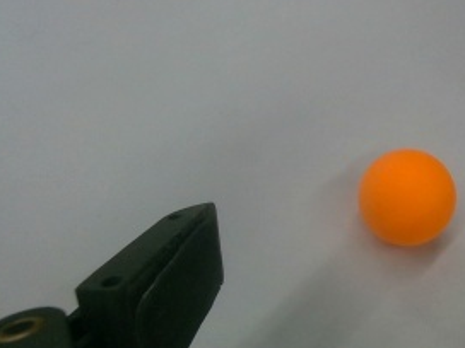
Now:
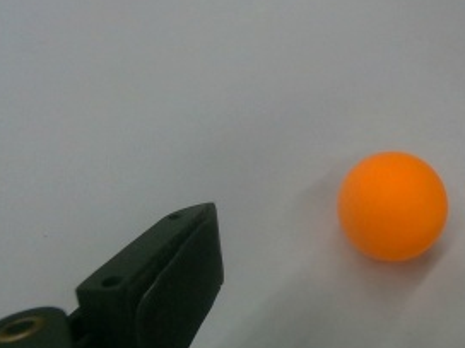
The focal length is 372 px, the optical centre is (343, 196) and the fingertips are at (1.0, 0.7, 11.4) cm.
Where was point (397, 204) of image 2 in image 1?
[412, 196]
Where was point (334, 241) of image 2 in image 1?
[350, 232]
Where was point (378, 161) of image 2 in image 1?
[395, 157]
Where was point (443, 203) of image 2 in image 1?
[452, 197]
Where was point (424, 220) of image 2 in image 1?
[435, 211]
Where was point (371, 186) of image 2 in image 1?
[389, 180]
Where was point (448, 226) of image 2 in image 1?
[455, 219]
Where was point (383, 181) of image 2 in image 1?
[400, 175]
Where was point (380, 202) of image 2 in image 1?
[396, 194]
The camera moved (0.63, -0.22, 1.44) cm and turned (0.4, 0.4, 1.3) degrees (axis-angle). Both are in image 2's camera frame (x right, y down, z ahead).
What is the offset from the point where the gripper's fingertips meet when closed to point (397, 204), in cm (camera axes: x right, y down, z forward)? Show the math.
Match in image 1: (412, 196)
Lens distortion: small
Without the rotation = (412, 196) rotated by (-0.4, -0.4, -1.3) degrees = (409, 197)
Parallax in x = 409 - 397 = 12 px
Pixels from centre = 409 - 343 = 66 px
Depth = (focal length * move right - pixels from centre * move ahead) / parallax = (372 * 0.63 - 66 * 1.44) / 12 = (234.36 - 95.04) / 12 = 139.32 / 12 = 11.6 cm
Right of the camera = (x - centre x) * depth / focal length = (397 - 343) * 11.6 / 372 = 1.7 cm
Down from the camera = (y - centre y) * depth / focal length = (204 - 196) * 11.6 / 372 = 0.2 cm
From the fingertips = (right, down, depth) - fingertips = (1.7, 0.2, 11.6) - (1.0, 0.7, 11.4) = (0.7, -0.5, 0.2) cm
Between the fingers? yes
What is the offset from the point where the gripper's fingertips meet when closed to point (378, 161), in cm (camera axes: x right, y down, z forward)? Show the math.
Match in image 1: (395, 157)
Lens distortion: small
Without the rotation = (395, 157) rotated by (-0.4, -0.4, -1.3) degrees = (391, 159)
Parallax in x = 391 - 378 = 13 px
Pixels from centre = 391 - 343 = 48 px
Depth = (focal length * move right - pixels from centre * move ahead) / parallax = (372 * 0.63 - 48 * 1.44) / 13 = (234.36 - 69.12) / 13 = 165.24 / 13 = 12.7 cm
Right of the camera = (x - centre x) * depth / focal length = (378 - 343) * 12.7 / 372 = 1.2 cm
Down from the camera = (y - centre y) * depth / focal length = (161 - 196) * 12.7 / 372 = -1.2 cm
From the fingertips = (right, down, depth) - fingertips = (1.2, -1.2, 12.7) - (1.0, 0.7, 11.4) = (0.2, -1.9, 1.3) cm
Between the fingers? no
